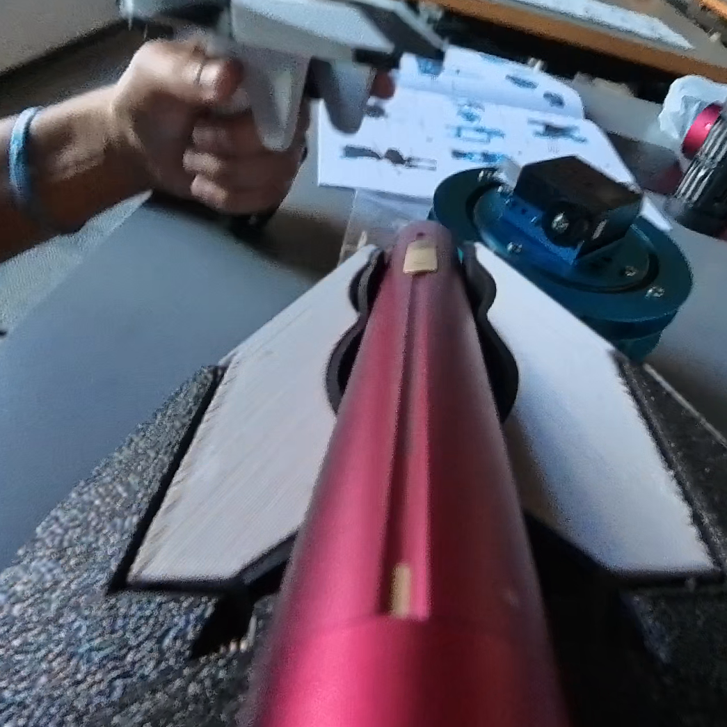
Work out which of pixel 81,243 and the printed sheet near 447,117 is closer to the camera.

printed sheet near 447,117

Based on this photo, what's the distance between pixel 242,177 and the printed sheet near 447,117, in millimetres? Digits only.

289

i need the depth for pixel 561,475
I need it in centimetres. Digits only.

7.4

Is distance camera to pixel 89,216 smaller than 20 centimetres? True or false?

False

